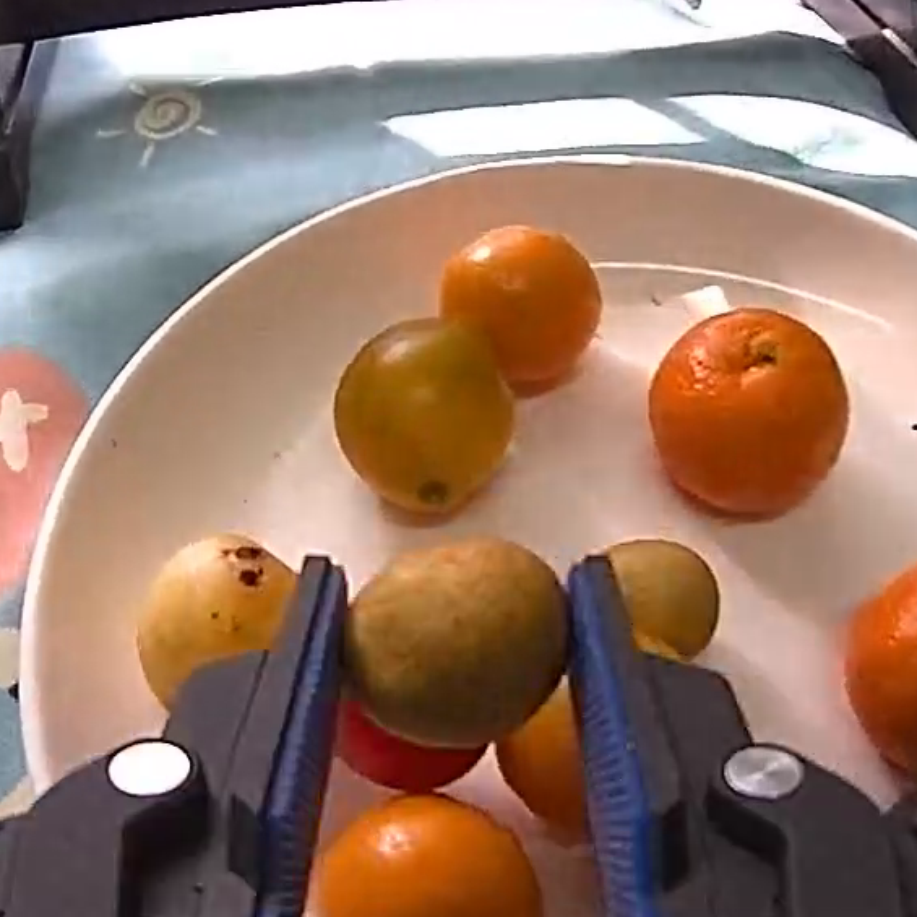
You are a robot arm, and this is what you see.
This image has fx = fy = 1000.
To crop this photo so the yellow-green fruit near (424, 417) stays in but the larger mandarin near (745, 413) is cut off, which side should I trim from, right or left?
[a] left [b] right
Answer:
b
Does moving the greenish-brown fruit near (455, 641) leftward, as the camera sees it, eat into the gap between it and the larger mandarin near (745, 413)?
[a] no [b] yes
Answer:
a
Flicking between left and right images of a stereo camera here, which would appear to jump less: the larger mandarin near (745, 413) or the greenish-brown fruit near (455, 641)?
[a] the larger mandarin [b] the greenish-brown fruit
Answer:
a
